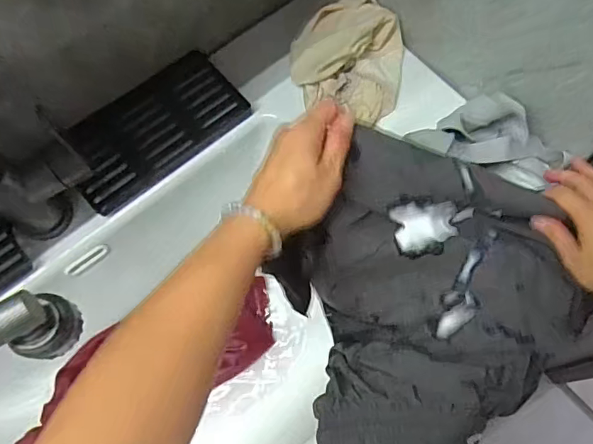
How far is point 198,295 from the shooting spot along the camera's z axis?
303 millimetres

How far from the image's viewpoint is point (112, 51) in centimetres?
57.5

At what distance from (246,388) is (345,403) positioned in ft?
0.642

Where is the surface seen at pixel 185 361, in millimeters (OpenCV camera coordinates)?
(-60, 78, 285)

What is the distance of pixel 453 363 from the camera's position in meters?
0.451

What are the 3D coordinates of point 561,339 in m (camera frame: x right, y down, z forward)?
(0.271, 0.120, 0.472)

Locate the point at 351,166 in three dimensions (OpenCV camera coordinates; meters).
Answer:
(0.046, -0.045, 0.404)

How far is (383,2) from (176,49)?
9.83 inches

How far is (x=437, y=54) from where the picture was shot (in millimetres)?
577

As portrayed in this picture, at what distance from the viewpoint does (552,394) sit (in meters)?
1.093

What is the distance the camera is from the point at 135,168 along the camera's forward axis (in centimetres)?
60.4

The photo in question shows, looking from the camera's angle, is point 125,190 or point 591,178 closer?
point 591,178

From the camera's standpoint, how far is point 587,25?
0.384 metres

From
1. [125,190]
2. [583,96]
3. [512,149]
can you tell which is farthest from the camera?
[125,190]

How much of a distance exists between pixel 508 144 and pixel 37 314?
1.463 feet

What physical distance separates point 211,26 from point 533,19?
1.201 feet

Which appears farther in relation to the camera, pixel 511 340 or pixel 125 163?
pixel 125 163

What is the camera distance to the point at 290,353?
0.633 m

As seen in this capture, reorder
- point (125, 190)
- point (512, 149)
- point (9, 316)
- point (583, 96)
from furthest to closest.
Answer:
point (125, 190) → point (512, 149) → point (583, 96) → point (9, 316)

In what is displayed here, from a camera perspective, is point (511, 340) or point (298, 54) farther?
point (298, 54)

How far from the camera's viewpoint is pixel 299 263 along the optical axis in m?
0.428

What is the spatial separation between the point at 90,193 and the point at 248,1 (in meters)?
0.294

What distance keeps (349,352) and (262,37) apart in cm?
51.2
